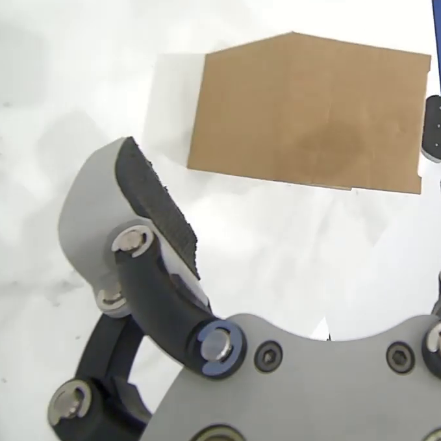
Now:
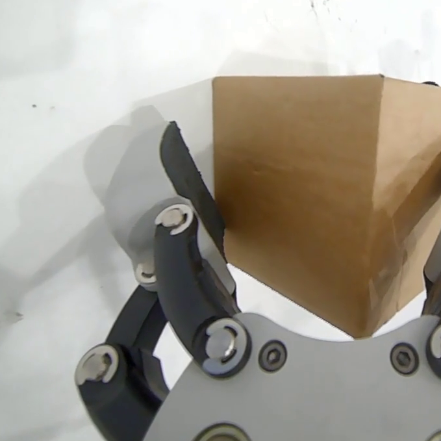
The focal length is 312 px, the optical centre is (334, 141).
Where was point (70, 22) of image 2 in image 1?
[170, 32]
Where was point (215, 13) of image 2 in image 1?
[235, 40]
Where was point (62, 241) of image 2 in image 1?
[146, 136]
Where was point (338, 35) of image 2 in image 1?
hidden
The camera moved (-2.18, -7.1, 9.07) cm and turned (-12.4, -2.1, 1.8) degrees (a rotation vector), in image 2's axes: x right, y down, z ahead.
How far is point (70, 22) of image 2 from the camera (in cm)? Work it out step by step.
Same point in image 1: (170, 32)
Lens distortion: too large to triangulate
Depth by eye ≈ 8.7 cm
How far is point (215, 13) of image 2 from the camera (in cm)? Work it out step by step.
Same point in image 1: (235, 40)
Lens distortion: small
Corrected for the turn = (235, 40) rotated by (12.4, 2.1, -1.8) degrees = (234, -36)
Shift in y = -36 − 13 = -49 px
Pixels from centre = -36 − 141 = -177 px
Depth = (focal length × move down − pixels from centre × move ahead) ÷ shift = (312 × (-7.1) − (-177) × 9.07) ÷ (-49) = (-2215.2 − (-1605.39)) ÷ (-49) = -609.81 ÷ (-49) = 12.4 cm
